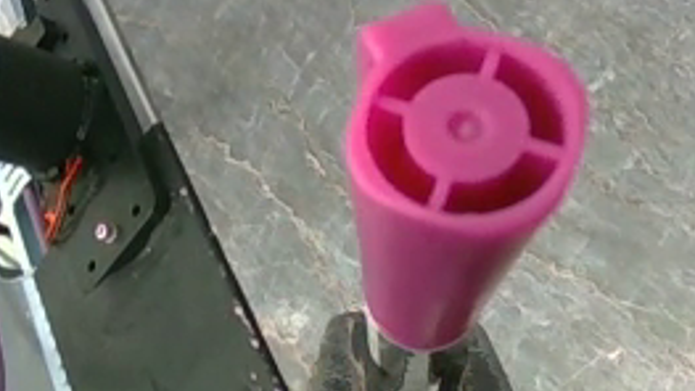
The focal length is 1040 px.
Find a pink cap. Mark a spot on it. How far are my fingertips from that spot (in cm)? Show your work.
Where the fingertips would meet: at (415, 345), depth ≈ 14.9 cm
Pink cap: at (469, 125), depth ≈ 7.1 cm
Ahead = object depth - fingertip depth = 7.1 - 14.9 = -7.8 cm
Right of the fingertips ≈ 0.5 cm
Down from the fingertips ≈ -2.5 cm
Total distance = √(ahead² + right² + down²) = √((-7.8)² + 0.5² + (-2.5)²) = 8.2 cm
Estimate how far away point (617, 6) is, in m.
0.36
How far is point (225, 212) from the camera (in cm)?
47.1
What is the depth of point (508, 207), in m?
0.07
